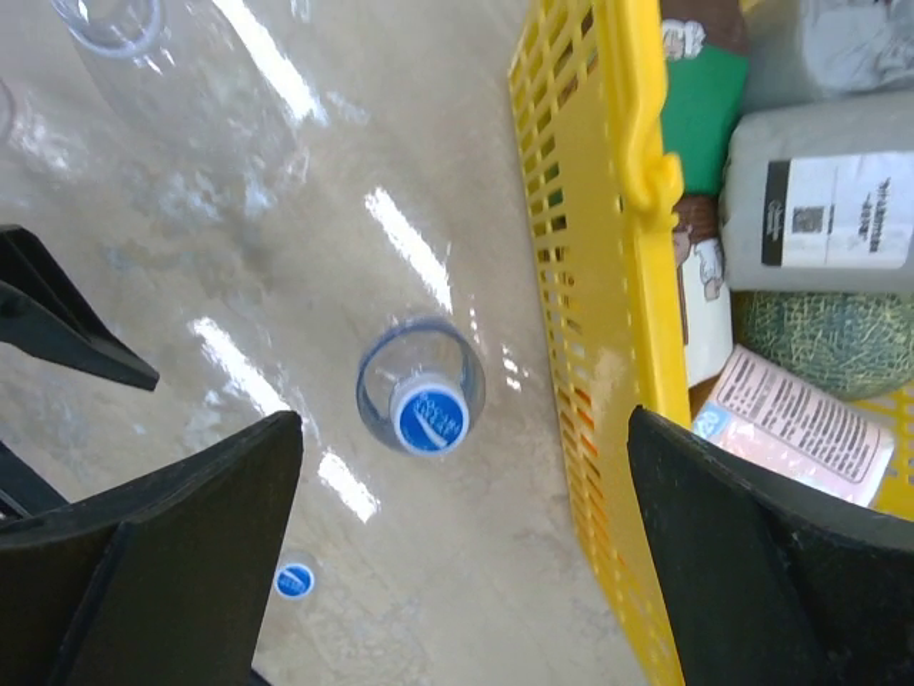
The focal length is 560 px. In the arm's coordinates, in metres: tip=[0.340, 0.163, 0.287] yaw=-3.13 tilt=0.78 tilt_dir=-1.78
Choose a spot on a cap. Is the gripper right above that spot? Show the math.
Cap: pixel (430, 413)
Spot straight below the gripper: (428, 379)
Gap right in the image ≈ 0.000 m
Gap up in the image ≈ -0.013 m
Image right, in the arm's axes = (cos(yaw), sin(yaw)) = (cos(-3.13), sin(-3.13)) = (-1.000, -0.012)
Image up, in the arm's axes = (-sin(yaw), cos(yaw)) = (0.012, -1.000)
Move = gap right * image right + gap up * image up = 0.000 * (-1.000, -0.012) + (-0.013) * (0.012, -1.000) = (0.000, 0.013) m
New position = tip + move = (0.340, 0.163) + (0.000, 0.013) = (0.340, 0.176) m
Length of the move = sqrt(0.000^2 + 0.013^2) = 0.013 m
Lined up (within 0.02 m)? 0.013 < 0.02, so yes
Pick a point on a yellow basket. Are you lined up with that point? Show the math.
Yellow basket: pixel (589, 70)
Spot straight below the gripper: (428, 379)
Gap right in the image ≈ 0.074 m
Gap up in the image ≈ 0.127 m
Image right, in the arm's axes = (cos(yaw), sin(yaw)) = (cos(-3.13), sin(-3.13)) = (-1.000, -0.012)
Image up, in the arm's axes = (-sin(yaw), cos(yaw)) = (0.012, -1.000)
Move = gap right * image right + gap up * image up = 0.074 * (-1.000, -0.012) + 0.127 * (0.012, -1.000) = (-0.072, -0.128) m
New position = tip + move = (0.340, 0.163) + (-0.072, -0.128) = (0.268, 0.035) m
Length of the move = sqrt((-0.072)^2 + (-0.128)^2) = 0.147 m
Lined up (within 0.02 m)? 0.147 >= 0.02, so no
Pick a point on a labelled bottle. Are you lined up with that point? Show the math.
Labelled bottle: pixel (420, 385)
Spot straight below the gripper: (428, 379)
Gap right in the image ≈ -0.003 m
Gap up in the image ≈ -0.003 m
Image right, in the arm's axes = (cos(yaw), sin(yaw)) = (cos(-3.13), sin(-3.13)) = (-1.000, -0.012)
Image up, in the arm's axes = (-sin(yaw), cos(yaw)) = (0.012, -1.000)
Move = gap right * image right + gap up * image up = -0.003 * (-1.000, -0.012) + (-0.003) * (0.012, -1.000) = (0.003, 0.003) m
New position = tip + move = (0.340, 0.163) + (0.003, 0.003) = (0.343, 0.166) m
Length of the move = sqrt(0.003^2 + 0.003^2) = 0.004 m
Lined up (within 0.02 m)? 0.004 < 0.02, so yes
